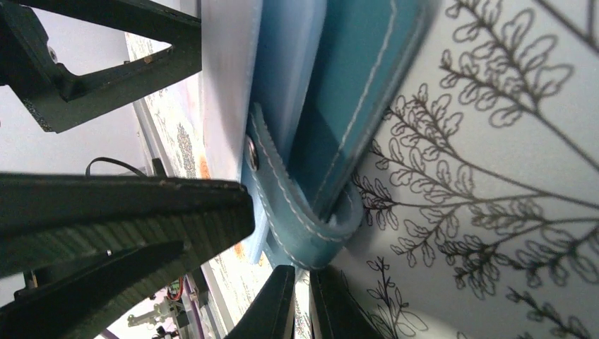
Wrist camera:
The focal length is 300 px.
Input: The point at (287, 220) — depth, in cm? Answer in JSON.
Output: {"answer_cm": 6.8}
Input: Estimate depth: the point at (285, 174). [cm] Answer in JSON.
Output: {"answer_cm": 6.7}
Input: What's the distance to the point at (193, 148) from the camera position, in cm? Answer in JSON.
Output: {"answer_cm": 21.2}
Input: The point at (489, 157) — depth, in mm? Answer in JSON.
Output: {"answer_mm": 43}
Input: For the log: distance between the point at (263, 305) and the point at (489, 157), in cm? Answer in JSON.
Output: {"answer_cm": 5.2}
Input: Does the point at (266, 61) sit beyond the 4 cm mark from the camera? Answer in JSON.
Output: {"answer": true}
